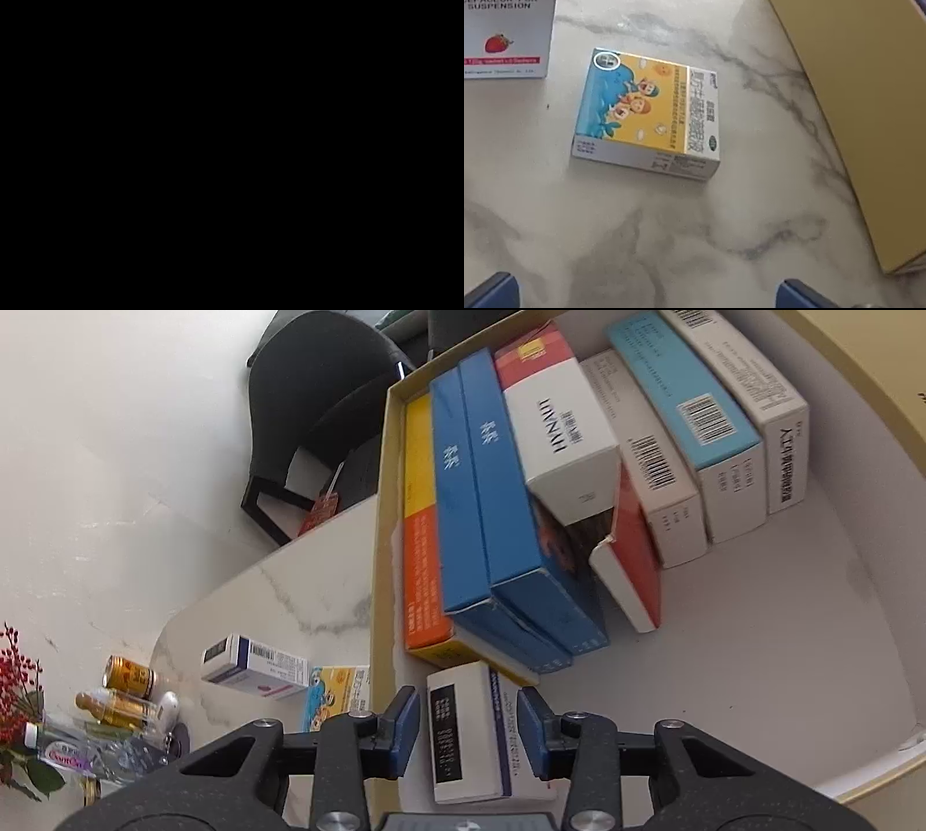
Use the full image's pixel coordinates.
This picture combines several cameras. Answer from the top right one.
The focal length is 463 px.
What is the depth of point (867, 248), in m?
0.26
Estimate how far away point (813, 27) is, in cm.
31.6
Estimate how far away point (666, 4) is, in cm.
33.9
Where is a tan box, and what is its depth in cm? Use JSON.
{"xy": [879, 87], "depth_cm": 24.8}
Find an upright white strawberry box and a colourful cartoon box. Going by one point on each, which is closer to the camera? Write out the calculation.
Upright white strawberry box: at (500, 16), depth: about 22.1 cm
Colourful cartoon box: at (651, 115), depth: about 24.7 cm
Compare the depths: 22.1 < 24.7
Closer: upright white strawberry box
